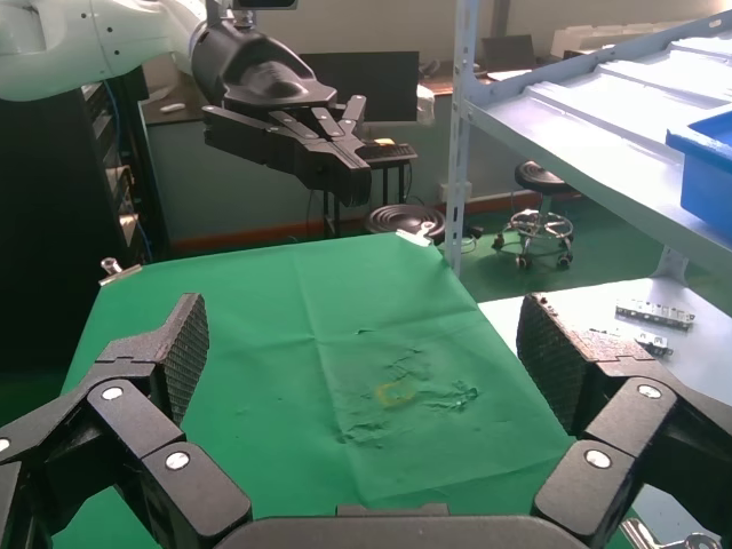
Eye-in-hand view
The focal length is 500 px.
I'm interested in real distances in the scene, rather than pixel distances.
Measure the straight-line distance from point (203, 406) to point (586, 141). 53.9 cm.
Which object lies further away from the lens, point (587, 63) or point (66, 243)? Point (66, 243).
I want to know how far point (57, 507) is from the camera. 9.0 cm.
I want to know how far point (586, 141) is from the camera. 57.3 cm.
